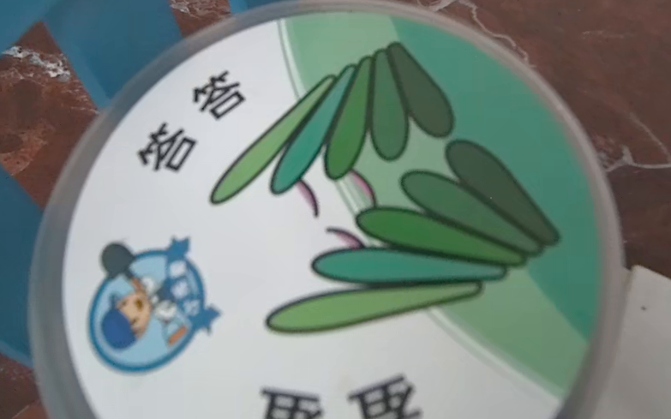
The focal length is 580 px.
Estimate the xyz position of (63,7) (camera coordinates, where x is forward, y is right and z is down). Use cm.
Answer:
(8.5, -4.2, -2.9)

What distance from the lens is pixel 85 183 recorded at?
3.43 inches

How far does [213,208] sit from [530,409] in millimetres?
47

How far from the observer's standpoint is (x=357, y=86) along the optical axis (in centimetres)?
9.2

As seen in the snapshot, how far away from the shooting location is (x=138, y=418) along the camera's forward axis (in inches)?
2.84

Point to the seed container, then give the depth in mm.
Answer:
(325,291), 78 mm

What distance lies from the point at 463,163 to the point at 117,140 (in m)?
0.053

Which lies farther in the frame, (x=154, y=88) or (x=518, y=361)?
(x=154, y=88)

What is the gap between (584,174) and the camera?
3.21 inches

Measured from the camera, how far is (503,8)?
239 mm

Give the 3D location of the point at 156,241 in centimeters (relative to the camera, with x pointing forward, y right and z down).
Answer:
(8.2, -2.5, 0.4)

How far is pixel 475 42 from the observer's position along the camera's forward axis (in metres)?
0.093

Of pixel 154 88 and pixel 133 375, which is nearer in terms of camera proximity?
pixel 133 375

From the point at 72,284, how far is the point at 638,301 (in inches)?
5.65

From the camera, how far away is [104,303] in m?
0.078

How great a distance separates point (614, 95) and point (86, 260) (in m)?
0.198

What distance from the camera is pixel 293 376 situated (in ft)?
0.240
